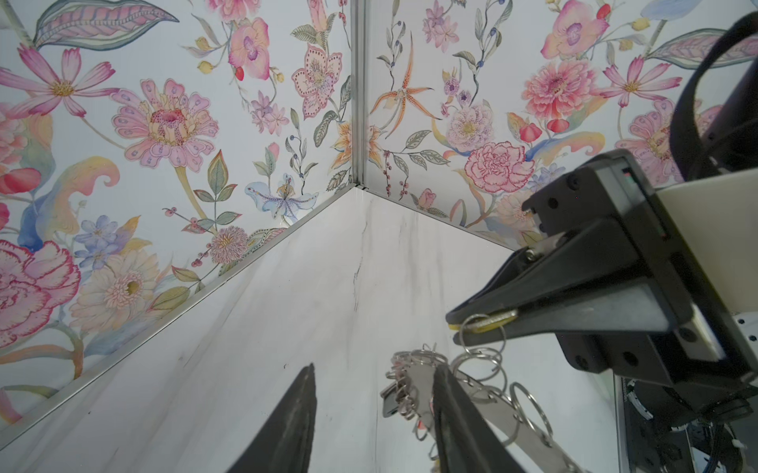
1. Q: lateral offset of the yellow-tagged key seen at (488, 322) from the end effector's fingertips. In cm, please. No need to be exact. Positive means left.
-5
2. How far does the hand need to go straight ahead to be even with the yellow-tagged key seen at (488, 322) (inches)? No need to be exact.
1
